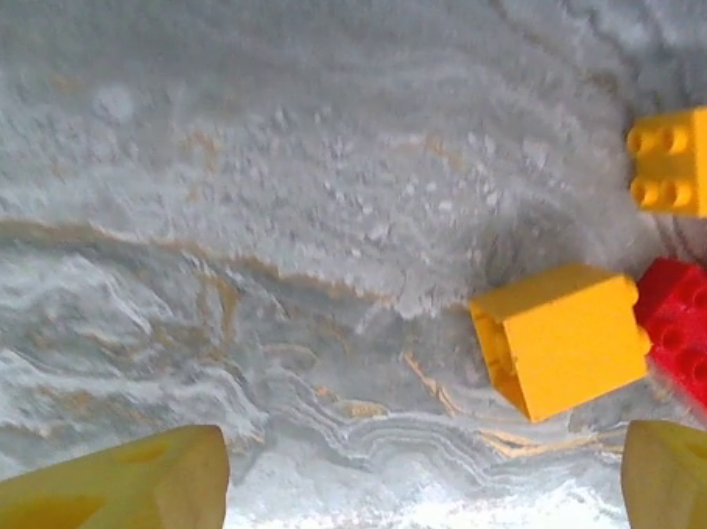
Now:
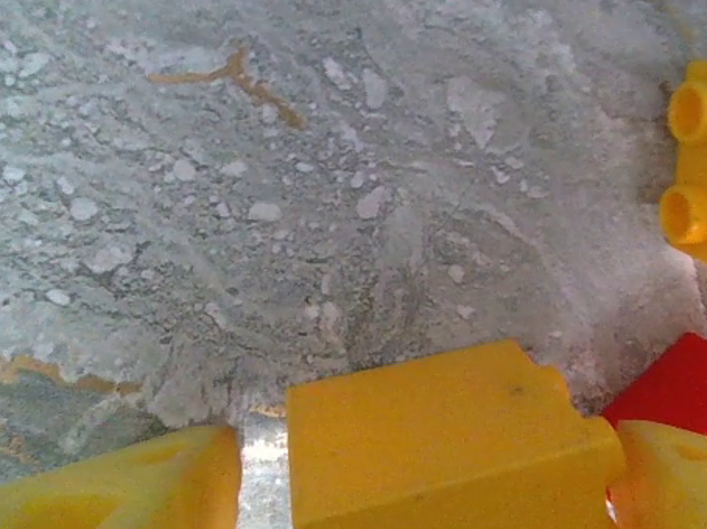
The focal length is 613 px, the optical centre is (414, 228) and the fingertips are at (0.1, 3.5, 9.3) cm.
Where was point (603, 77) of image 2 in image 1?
[594, 131]
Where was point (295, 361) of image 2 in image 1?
[462, 281]
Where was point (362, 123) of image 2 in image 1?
[485, 161]
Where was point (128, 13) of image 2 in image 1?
[386, 121]
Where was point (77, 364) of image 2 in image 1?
[363, 286]
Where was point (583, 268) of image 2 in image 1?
[597, 226]
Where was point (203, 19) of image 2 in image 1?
[416, 121]
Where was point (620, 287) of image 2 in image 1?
[617, 234]
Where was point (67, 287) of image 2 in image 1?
[359, 247]
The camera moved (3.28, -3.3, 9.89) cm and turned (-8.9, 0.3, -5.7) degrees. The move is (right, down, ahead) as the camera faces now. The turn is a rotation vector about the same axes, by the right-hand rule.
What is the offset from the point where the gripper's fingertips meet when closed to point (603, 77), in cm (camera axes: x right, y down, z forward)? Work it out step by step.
Same point in image 1: (594, 131)
Lens distortion: small
With the camera's turn undone = (594, 131) rotated by (8.9, -0.3, 5.7) degrees = (611, 50)
Disparity in y = 50 - 77 = -27 px
Pixels from centre = 50 - 228 = -178 px
Depth = (focal length × move down - pixels from centre × move ahead) / disparity = (613 × (-3.3) - (-178) × 9.89) / (-27) = (-2022.9 - (-1760.42)) / (-27) = -262.48 / (-27) = 9.7 cm
Right of the camera = (x - centre x) × depth / focal length = (603 - 414) × 9.7 / 613 = 3.0 cm
Down from the camera = (y - centre y) × depth / focal length = (77 - 228) × 9.7 / 613 = -2.4 cm
Offset = (right, down, depth) - fingertips = (3.0, -2.4, 9.7) - (0.1, 3.5, 9.3) = (2.9, -5.9, 0.4) cm
Would closing now pinch that exact spot? no
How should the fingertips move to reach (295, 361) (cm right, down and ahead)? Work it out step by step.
Same point in image 1: (462, 281)
Lens distortion: small
With the camera's turn undone = (462, 281) rotated by (8.9, -0.3, 5.7) degrees = (458, 190)
Disparity in y = 190 - 361 = -171 px
Pixels from centre = 190 - 228 = -38 px
Depth = (focal length × move down - pixels from centre × move ahead) / disparity = (613 × (-3.3) - (-38) × 9.89) / (-171) = (-2022.9 - (-375.82)) / (-171) = -1647.08 / (-171) = 9.6 cm
Right of the camera = (x - centre x) × depth / focal length = (295 - 414) × 9.6 / 613 = -1.9 cm
Down from the camera = (y - centre y) × depth / focal length = (361 - 228) × 9.6 / 613 = 2.1 cm
Offset = (right, down, depth) - fingertips = (-1.9, 2.1, 9.6) - (0.1, 3.5, 9.3) = (-2.0, -1.4, 0.3) cm
Would closing now pinch that exact spot? maybe
